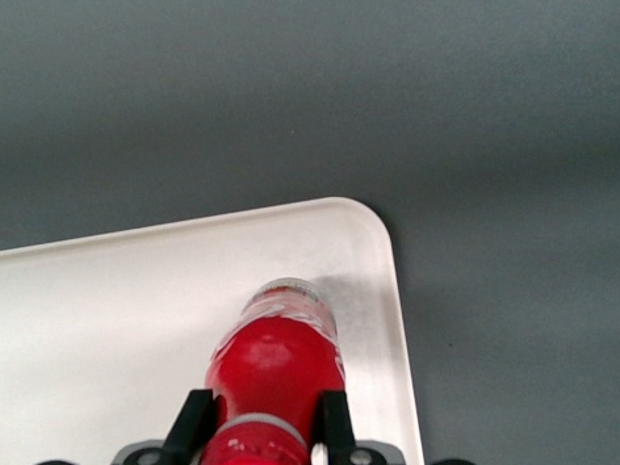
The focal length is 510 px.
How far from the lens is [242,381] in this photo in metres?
0.14

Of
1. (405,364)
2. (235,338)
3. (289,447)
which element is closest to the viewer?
(289,447)

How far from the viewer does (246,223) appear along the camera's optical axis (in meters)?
0.32

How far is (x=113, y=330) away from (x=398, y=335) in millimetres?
182

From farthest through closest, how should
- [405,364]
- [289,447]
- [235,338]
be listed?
[405,364] > [235,338] > [289,447]

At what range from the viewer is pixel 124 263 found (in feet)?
1.06

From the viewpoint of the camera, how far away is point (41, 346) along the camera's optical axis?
0.32 m

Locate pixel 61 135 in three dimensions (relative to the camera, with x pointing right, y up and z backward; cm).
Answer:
(-16.3, 6.3, -32.6)

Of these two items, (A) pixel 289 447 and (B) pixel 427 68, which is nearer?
(A) pixel 289 447

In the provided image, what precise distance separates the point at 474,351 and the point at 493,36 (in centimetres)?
19.8

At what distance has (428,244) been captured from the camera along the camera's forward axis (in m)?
0.32

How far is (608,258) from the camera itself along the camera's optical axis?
317 millimetres

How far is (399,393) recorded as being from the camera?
1.034ft

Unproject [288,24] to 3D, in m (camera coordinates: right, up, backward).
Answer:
(-0.014, 0.132, -0.324)

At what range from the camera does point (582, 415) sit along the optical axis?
31.6 cm

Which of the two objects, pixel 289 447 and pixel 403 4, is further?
pixel 403 4

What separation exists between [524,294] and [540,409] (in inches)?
2.84

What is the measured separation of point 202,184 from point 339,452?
0.24 meters

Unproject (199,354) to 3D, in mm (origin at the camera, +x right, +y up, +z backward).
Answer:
(-71, -78, -319)

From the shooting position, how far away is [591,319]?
1.039 feet

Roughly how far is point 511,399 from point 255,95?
25.1 cm

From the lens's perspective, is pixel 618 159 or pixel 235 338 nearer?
pixel 235 338

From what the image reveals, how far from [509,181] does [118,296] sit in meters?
0.26
